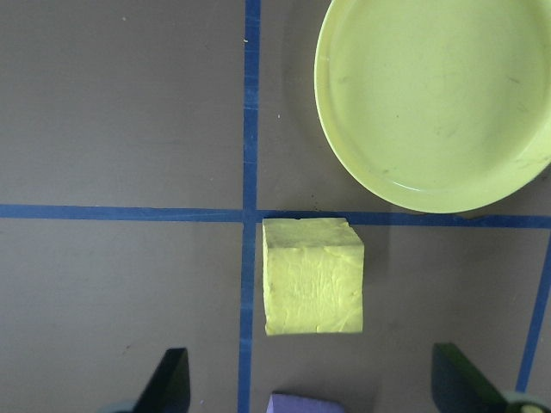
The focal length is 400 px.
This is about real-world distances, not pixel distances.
Straight-line distance, pixel x=83, y=191 to pixel x=28, y=21? Answer: 11.4cm
I need to know: is pixel x=9, y=236 over 10cm from the camera? Answer: yes
quick q: pixel x=446, y=168 under 56cm from the cam? Answer: yes
How far does pixel x=28, y=21 lie from the point of view of this shot? Answer: 25.3cm
Depth reading at pixel x=58, y=20? Answer: 25.4cm
